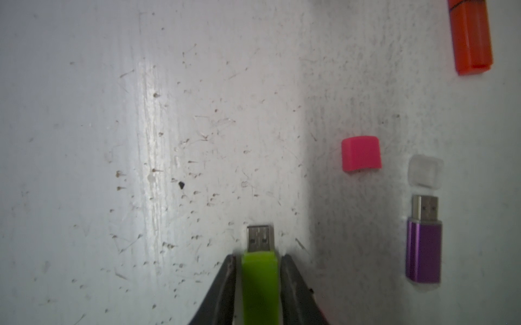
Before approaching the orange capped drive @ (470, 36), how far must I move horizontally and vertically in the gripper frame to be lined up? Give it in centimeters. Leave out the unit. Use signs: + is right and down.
[12.3, -10.1]
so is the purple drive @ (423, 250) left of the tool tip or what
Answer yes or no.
no
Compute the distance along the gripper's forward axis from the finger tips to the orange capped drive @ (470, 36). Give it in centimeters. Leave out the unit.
6.4
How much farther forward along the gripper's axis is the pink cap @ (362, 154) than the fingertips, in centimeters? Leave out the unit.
2.7
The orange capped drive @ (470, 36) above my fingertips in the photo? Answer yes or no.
yes
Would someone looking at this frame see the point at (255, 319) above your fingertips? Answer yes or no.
no
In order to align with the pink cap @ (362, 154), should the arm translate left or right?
right
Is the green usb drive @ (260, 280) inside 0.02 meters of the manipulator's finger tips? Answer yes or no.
yes
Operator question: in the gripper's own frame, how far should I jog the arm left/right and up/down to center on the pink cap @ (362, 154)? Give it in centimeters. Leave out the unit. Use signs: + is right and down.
[5.4, -4.7]
